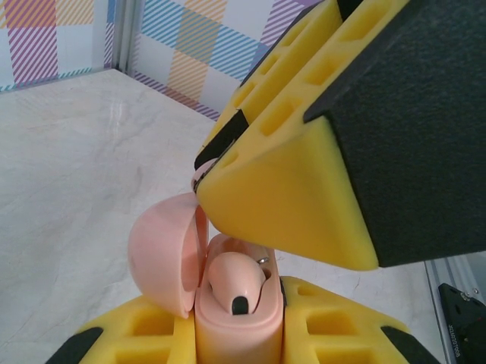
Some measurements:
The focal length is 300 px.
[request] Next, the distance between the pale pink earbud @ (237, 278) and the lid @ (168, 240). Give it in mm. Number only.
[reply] 17
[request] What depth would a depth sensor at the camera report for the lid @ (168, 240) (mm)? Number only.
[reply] 63
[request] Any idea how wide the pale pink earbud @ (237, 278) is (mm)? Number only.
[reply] 12
